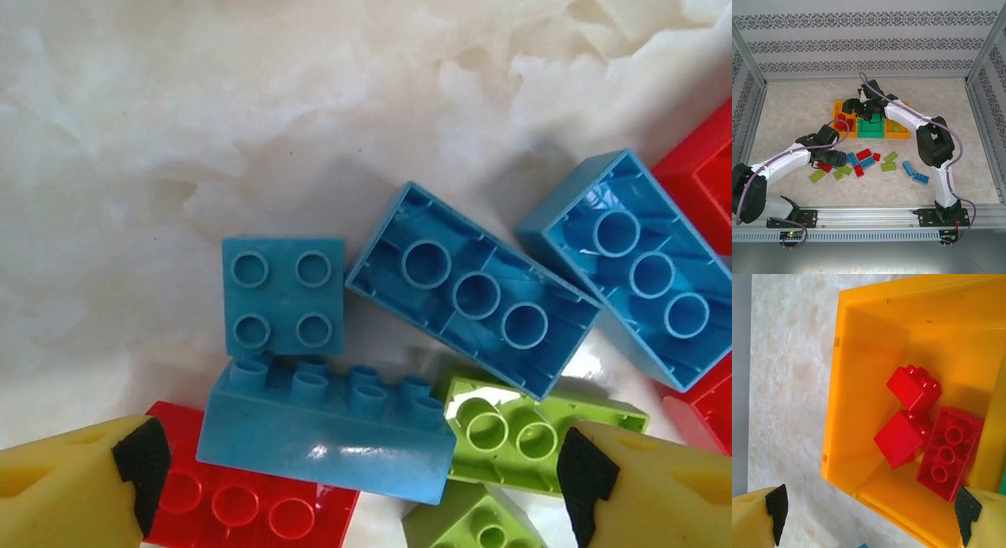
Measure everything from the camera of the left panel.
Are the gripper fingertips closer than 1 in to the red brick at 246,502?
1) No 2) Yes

1

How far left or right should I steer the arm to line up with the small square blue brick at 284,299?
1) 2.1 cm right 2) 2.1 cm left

2

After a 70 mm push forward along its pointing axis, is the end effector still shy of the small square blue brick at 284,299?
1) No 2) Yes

1

